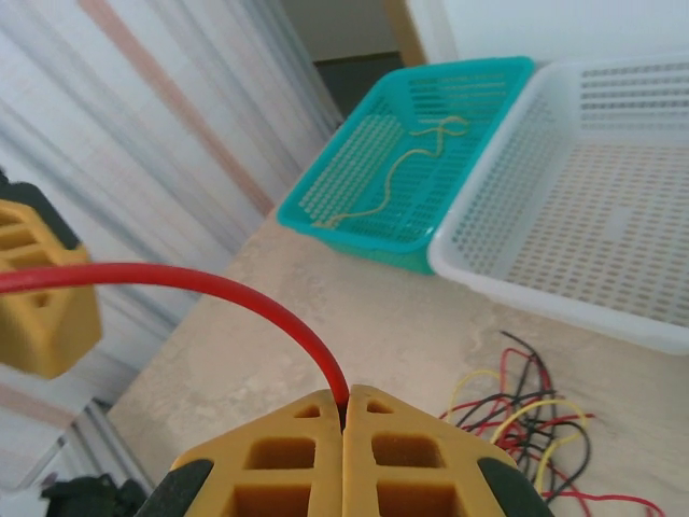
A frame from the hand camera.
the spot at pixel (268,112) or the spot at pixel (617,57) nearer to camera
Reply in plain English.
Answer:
Pretty sure it's the spot at pixel (617,57).
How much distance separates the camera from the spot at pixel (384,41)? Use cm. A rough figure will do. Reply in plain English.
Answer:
The camera is 271 cm from the spot at pixel (384,41).
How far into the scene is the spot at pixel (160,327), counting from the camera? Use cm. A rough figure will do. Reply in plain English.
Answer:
Estimated at 79 cm.
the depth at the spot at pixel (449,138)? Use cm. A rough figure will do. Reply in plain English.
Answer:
About 70 cm from the camera.
